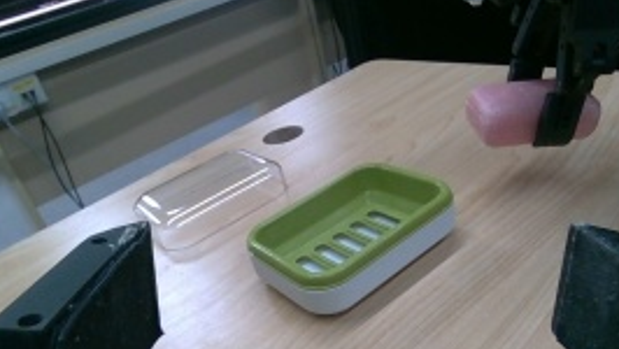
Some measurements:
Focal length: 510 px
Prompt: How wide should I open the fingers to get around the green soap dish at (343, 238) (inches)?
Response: 5.3 in.

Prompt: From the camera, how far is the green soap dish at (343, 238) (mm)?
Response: 358 mm.

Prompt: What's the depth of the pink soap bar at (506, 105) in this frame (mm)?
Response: 334 mm.

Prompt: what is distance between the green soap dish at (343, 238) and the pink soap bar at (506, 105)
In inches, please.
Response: 5.5 in.

